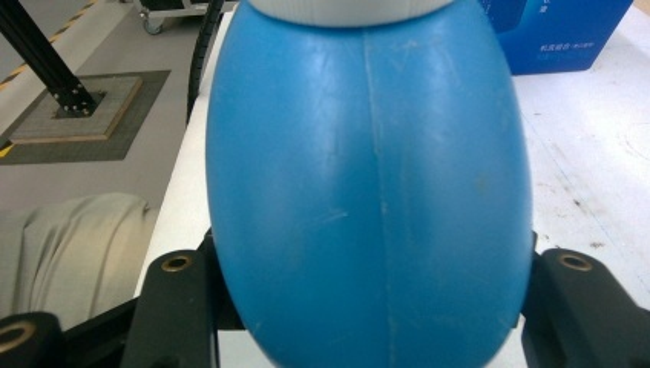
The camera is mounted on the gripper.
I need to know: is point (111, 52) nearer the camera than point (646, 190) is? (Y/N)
N
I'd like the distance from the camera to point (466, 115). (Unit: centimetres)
approx. 5.6 cm
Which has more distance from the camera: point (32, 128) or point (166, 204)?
point (32, 128)
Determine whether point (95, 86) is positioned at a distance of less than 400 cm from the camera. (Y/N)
Y
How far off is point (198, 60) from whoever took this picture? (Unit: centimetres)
approx. 30.8 cm
